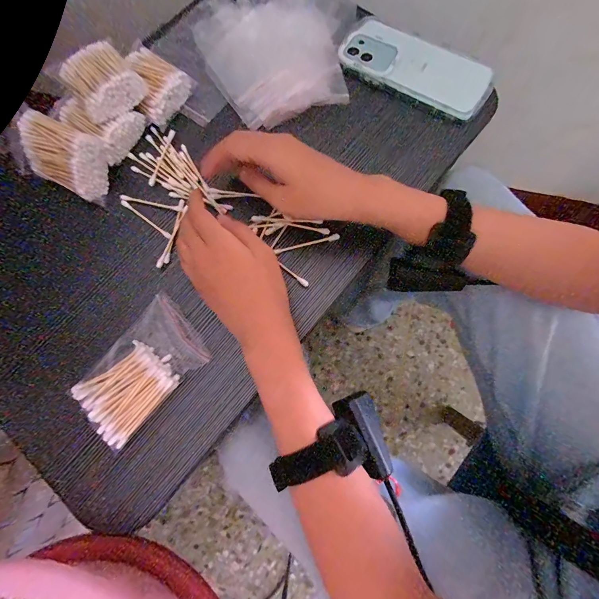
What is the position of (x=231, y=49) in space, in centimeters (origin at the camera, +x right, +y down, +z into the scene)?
(-7.5, -27.8, 34.3)

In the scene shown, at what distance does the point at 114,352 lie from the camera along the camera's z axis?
273 mm

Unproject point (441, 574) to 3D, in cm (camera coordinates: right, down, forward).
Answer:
(12.5, 24.1, 27.1)

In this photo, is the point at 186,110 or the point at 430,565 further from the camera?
the point at 186,110

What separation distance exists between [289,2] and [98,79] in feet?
0.752

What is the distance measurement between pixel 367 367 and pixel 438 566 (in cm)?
48.8

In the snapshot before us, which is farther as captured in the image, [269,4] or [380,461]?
[269,4]

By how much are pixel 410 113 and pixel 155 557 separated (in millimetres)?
525

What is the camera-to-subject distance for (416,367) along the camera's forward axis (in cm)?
76.0

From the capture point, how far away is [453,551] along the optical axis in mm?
282

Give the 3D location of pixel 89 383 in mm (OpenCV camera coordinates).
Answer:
(-181, 72, 266)

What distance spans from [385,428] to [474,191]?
1.854 feet

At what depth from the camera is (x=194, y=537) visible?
67.9 cm

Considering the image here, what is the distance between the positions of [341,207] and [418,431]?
25.54 inches

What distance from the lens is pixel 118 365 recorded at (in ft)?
0.891

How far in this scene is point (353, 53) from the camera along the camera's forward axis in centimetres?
34.5

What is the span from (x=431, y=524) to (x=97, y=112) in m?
0.509

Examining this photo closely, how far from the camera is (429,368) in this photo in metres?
0.759

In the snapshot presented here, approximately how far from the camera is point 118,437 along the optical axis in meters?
0.257

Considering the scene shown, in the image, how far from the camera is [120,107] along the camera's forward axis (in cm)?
30.4

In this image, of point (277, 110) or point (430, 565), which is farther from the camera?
point (277, 110)

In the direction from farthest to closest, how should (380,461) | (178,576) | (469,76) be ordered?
(469,76) → (178,576) → (380,461)

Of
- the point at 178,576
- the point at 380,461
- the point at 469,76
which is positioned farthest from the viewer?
the point at 469,76
